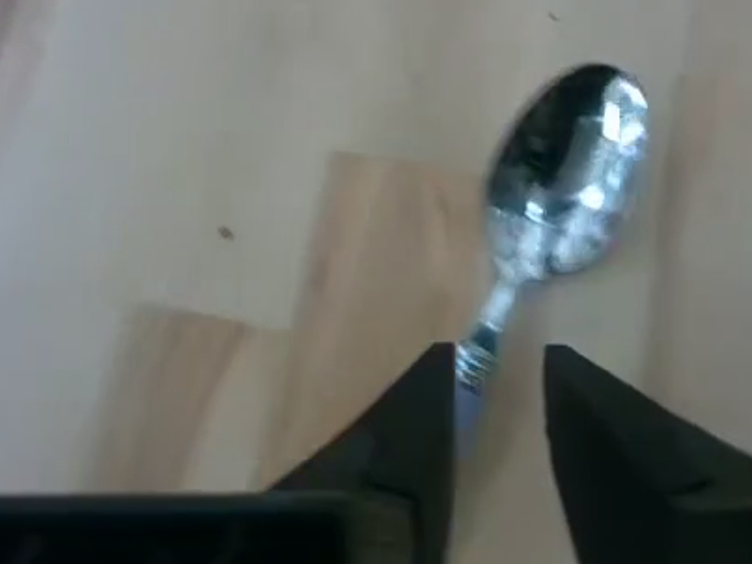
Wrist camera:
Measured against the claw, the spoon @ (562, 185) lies right.
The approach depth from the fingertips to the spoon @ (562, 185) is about 3.5 cm.
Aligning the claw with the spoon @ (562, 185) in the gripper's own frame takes 1.6 cm to the right and 2.6 cm up.
